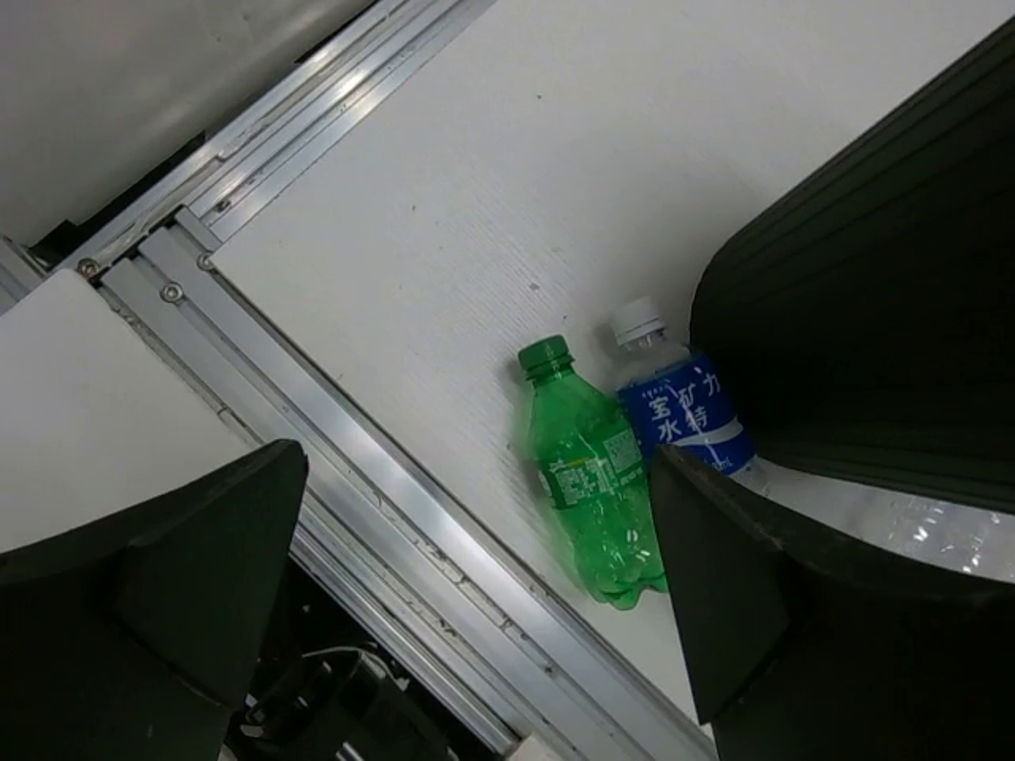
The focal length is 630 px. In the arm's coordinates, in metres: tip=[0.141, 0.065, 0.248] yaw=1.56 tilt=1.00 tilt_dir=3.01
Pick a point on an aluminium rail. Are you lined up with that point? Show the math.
Aluminium rail: pixel (365, 508)
Going straight down, the gripper lands at: (419, 452)
Gap right in the picture ≈ -0.033 m
Gap up in the picture ≈ -0.033 m
Picture right, in the arm's axes = (cos(yaw), sin(yaw)) = (cos(1.56), sin(1.56)) = (0.011, 1.000)
Picture up, in the arm's axes = (-sin(yaw), cos(yaw)) = (-1.000, 0.011)
Move = gap right * picture right + gap up * picture up = -0.033 * (0.011, 1.000) + (-0.033) * (-1.000, 0.011) = (0.033, -0.033) m
Target = tip + move = (0.141, 0.065) + (0.033, -0.033) = (0.174, 0.032) m
Distance to move = sqrt(0.033^2 + (-0.033)^2) = 0.047 m
Lined up (within 0.02 m)? 0.047 >= 0.02, so no
